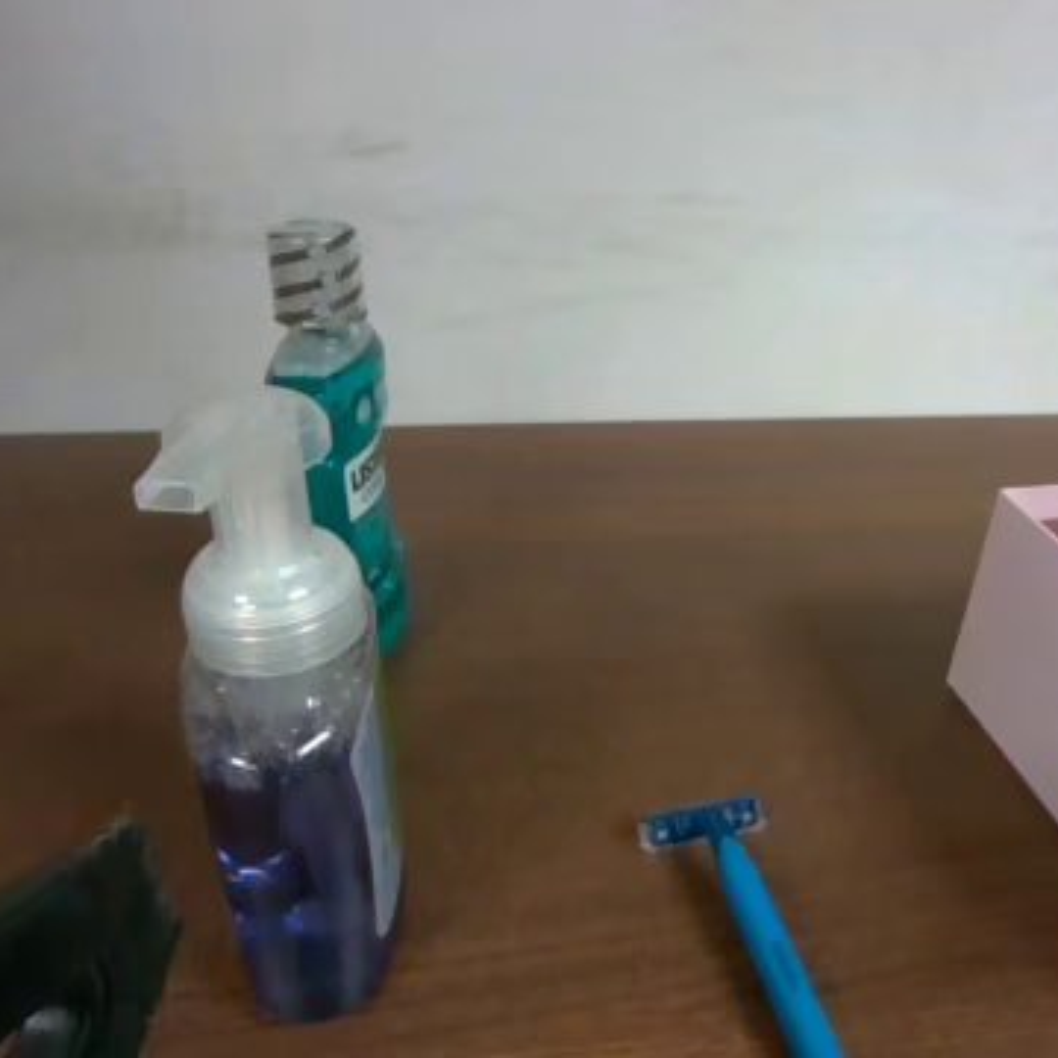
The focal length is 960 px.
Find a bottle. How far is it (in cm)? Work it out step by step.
Pixel: (283, 689)
Edges: (187, 725), (379, 684)
Apparent span = √((379 − 187)² + (725 − 684)²) = 196 px
True span ≈ 4.4 cm
Distance from the camera = focal length × true span ÷ apparent span = 960 × 4.4 ÷ 196 = 21.6 cm
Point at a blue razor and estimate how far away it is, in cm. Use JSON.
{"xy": [712, 821], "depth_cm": 31.8}
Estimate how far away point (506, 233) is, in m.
0.569
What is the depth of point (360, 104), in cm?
52.2
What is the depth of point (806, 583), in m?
0.469
